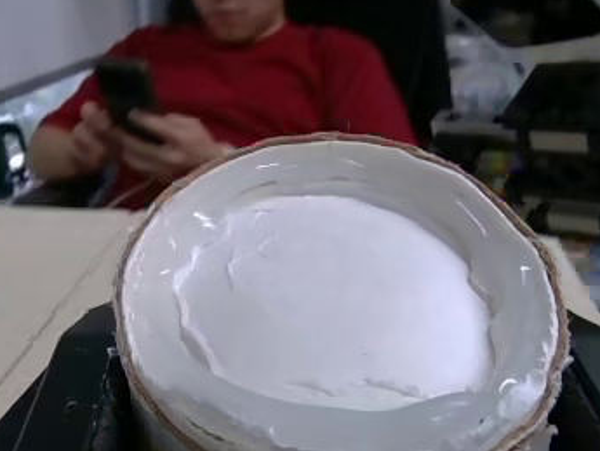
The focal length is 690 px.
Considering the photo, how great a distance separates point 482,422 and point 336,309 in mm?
19

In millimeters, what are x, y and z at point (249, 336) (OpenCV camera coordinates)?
(-5, 11, 70)

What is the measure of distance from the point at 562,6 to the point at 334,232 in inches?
6.34

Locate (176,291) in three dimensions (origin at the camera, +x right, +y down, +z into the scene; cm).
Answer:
(-1.3, 0.7, 7.4)

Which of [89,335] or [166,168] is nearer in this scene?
[89,335]

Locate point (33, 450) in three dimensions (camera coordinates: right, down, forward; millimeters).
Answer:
(-24, 21, 60)

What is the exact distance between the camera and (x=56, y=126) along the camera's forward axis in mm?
1043

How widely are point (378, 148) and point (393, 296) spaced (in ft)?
0.071

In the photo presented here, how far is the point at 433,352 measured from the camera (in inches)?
2.77

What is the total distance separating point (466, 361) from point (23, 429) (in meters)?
0.044

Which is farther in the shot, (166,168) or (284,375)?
(166,168)

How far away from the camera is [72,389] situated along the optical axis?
0.067m

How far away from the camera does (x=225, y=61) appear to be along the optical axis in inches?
41.91

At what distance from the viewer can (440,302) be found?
7.6 cm

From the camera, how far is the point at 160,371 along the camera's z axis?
65 mm

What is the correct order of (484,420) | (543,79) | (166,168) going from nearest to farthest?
(484,420)
(543,79)
(166,168)

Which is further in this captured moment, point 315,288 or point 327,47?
point 327,47

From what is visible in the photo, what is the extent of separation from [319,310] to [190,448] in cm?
2.0

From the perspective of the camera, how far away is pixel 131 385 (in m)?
0.067

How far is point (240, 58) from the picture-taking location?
1.062 metres

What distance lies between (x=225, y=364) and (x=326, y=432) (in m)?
0.012

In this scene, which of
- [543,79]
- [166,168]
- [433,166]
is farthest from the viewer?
[166,168]

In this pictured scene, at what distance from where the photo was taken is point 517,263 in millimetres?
78
